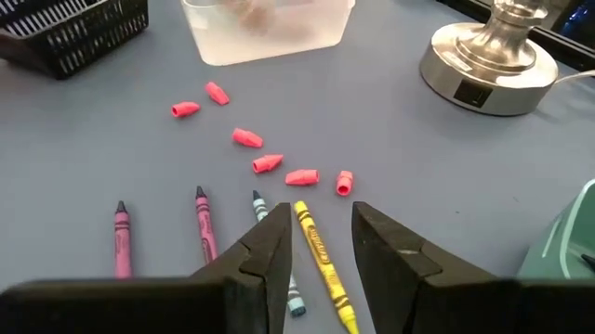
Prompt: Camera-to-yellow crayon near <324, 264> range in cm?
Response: About 19.1 cm

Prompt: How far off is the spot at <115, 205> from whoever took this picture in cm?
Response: About 21.4 cm

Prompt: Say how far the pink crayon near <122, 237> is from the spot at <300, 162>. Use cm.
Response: About 13.7 cm

